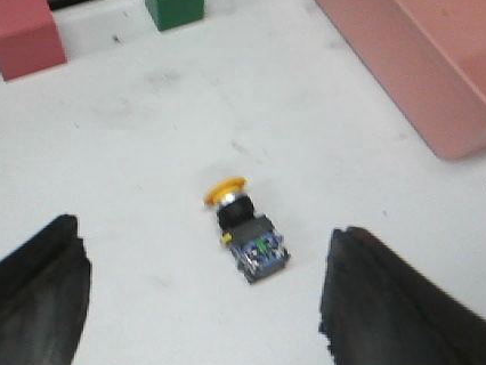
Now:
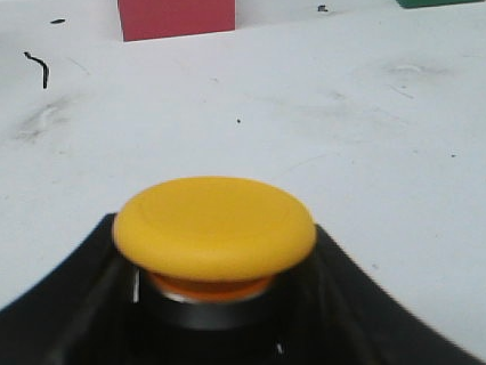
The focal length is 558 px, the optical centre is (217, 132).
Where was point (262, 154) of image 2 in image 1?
[90, 144]
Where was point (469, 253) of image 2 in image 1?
[176, 175]
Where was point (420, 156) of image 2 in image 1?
[161, 131]
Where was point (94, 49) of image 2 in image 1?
out of view
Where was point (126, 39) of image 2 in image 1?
[6, 80]
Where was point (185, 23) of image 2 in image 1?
[38, 67]
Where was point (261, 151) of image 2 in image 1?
[89, 142]
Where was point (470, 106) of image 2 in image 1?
[187, 97]
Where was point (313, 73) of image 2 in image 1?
[112, 88]
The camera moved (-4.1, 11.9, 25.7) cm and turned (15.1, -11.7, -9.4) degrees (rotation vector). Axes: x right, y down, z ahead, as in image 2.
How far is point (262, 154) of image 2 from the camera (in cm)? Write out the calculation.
In image 1: (90, 144)
Lens distortion: small
With the camera's turn undone = (90, 144) rotated by (-15.1, 11.7, 9.4) degrees = (191, 281)
Disparity in y = 281 - 154 = 127 px
Pixels from centre = 281 - 132 = 149 px
Depth = (focal length * move down - pixels from centre * move ahead) / disparity = (558 * 11.9 - 149 * 25.7) / 127 = (6640.2 - 3829.3) / 127 = 2810.9 / 127 = 22.1 cm
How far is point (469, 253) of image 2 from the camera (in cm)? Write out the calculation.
In image 1: (176, 175)
Lens distortion: small
With the camera's turn undone = (176, 175) rotated by (-15.1, 11.7, 9.4) degrees = (272, 332)
Disparity in x = 272 - 469 = -197 px
Pixels from centre = 272 - 217 = 55 px
Depth = (focal length * move right - pixels from centre * move ahead) / disparity = (558 * (-4.1) - 55 * 25.7) / (-197) = (-2287.8 - 1413.5) / (-197) = -3701.3 / (-197) = 18.8 cm
